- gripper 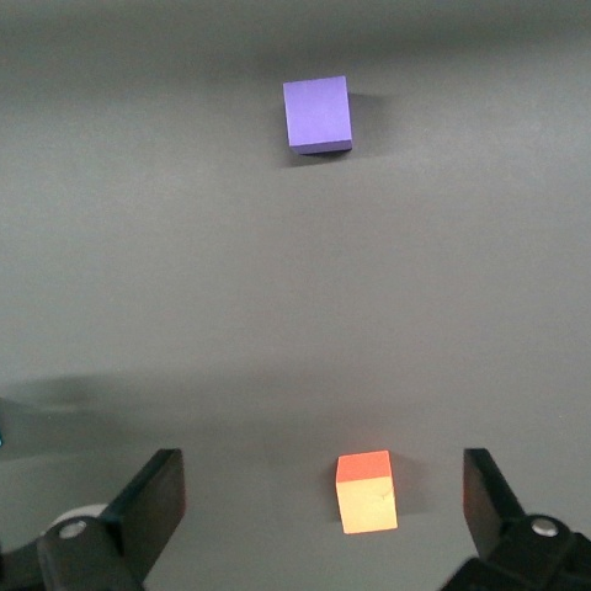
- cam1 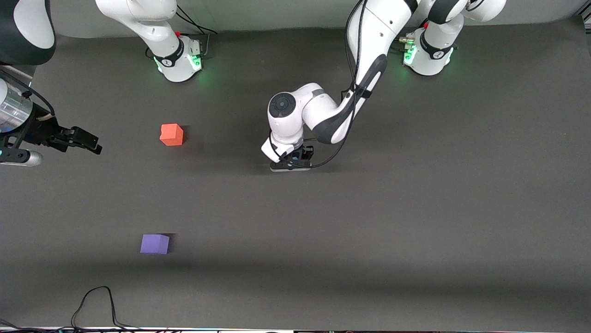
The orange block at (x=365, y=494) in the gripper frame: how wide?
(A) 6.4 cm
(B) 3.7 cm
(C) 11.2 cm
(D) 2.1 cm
(A)
